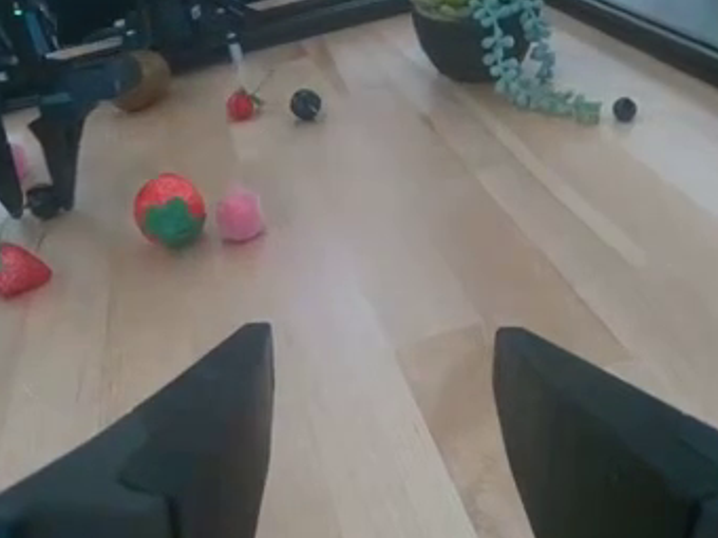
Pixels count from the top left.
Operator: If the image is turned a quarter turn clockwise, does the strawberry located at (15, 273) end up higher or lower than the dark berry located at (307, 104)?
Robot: higher
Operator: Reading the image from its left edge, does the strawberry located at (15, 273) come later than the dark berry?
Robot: no
